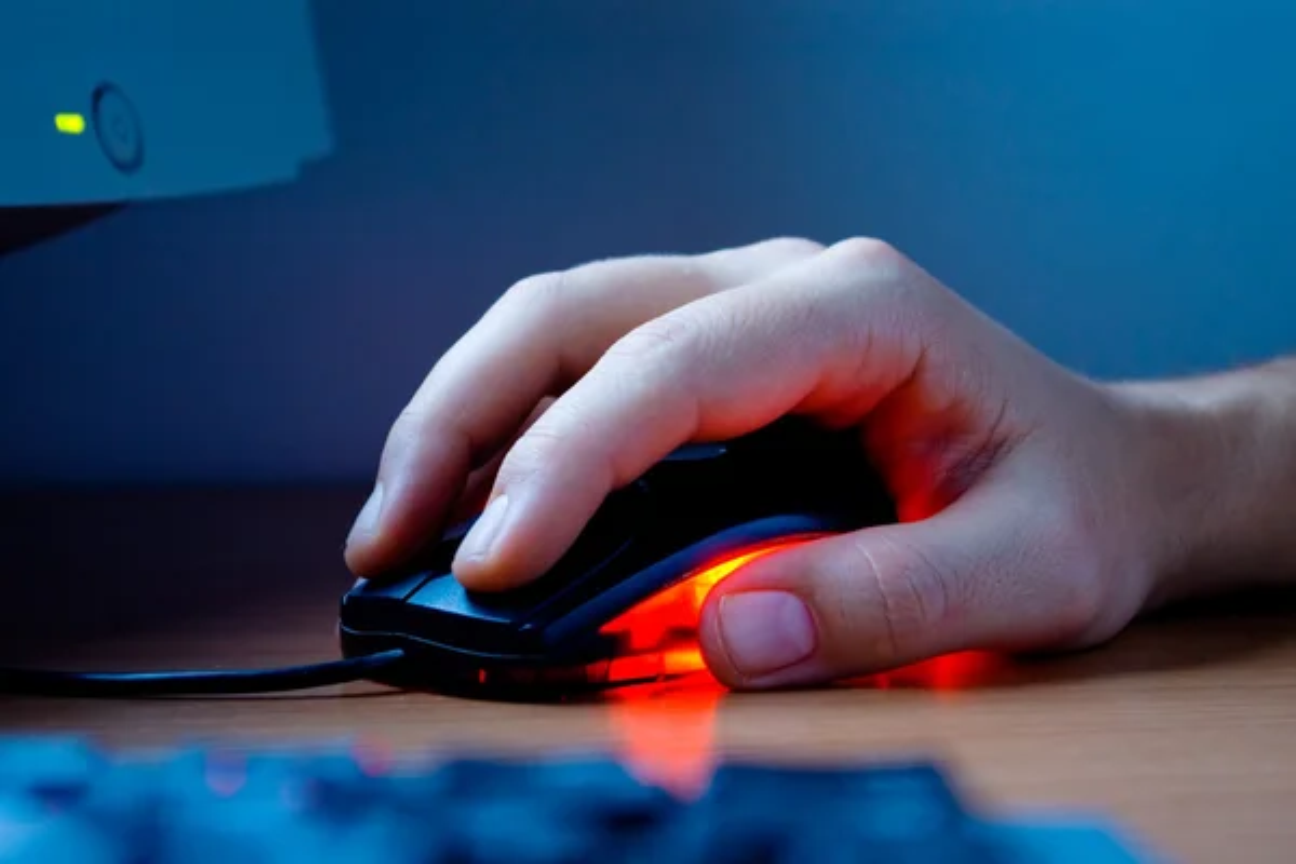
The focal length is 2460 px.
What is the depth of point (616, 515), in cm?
47.4
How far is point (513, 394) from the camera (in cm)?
52.6
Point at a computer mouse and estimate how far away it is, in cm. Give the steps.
Position in the image: (621, 569)
Edge pixels: (348, 655), (871, 465)
Span in the image = √((871 − 348)² + (655 − 465)²) = 556 px
Physical span ≈ 10.6 cm
Depth = focal length × physical span ÷ span in the image = 2460 × 10.6 ÷ 556 = 46.9 cm
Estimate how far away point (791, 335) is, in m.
0.480
